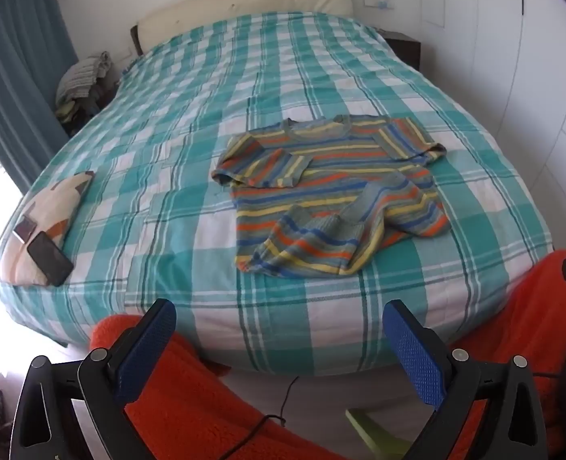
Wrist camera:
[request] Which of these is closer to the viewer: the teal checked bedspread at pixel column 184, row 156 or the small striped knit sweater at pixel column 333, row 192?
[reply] The small striped knit sweater.
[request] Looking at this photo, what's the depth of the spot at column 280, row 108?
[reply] About 24.9 inches.
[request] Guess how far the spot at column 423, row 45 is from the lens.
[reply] About 55.8 inches.
